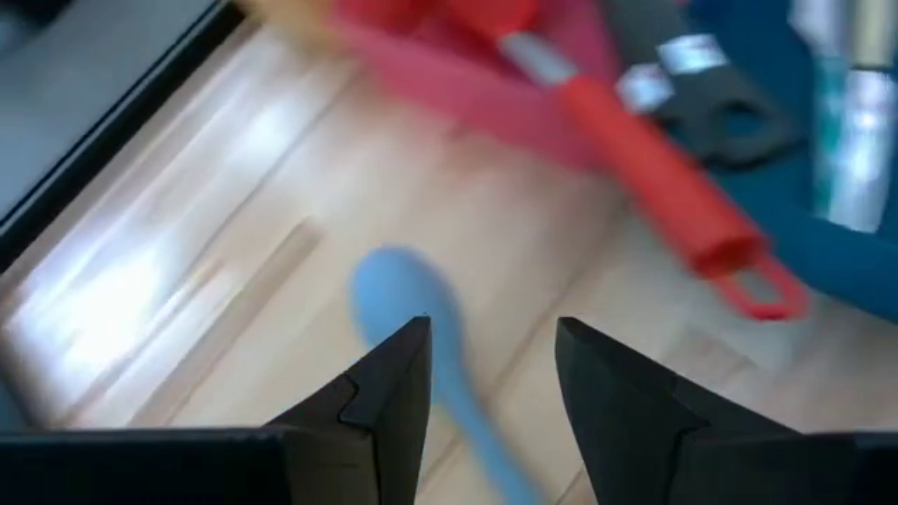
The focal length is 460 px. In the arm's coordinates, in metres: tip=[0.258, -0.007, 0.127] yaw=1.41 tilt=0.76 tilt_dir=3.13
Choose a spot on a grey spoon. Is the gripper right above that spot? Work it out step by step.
Grey spoon: at (399, 288)
Where the gripper would land: (513, 395)
Gap right in the image ≈ -0.061 m
Gap up in the image ≈ 0.060 m
Image right, in the arm's axes = (cos(yaw), sin(yaw)) = (cos(1.41), sin(1.41)) = (0.160, 0.987)
Image up, in the arm's axes = (-sin(yaw), cos(yaw)) = (-0.987, 0.160)
Move = gap right · image right + gap up · image up = -0.061 · (0.160, 0.987) + 0.060 · (-0.987, 0.160) = (-0.069, -0.051) m
Goal = tip + move = (0.258, -0.007) + (-0.069, -0.051) = (0.189, -0.058) m
Distance to move = √((-0.069)² + (-0.051)²) = 0.086 m
Lined up (within 0.02 m)? 0.086 ≥ 0.02, so no
